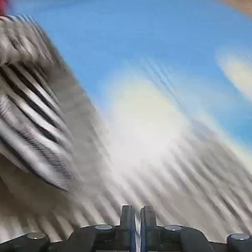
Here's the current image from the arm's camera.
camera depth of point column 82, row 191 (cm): 33
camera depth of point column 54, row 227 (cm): 29
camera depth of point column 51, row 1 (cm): 81
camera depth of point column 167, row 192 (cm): 34
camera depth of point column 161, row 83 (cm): 53
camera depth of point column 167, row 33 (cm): 72
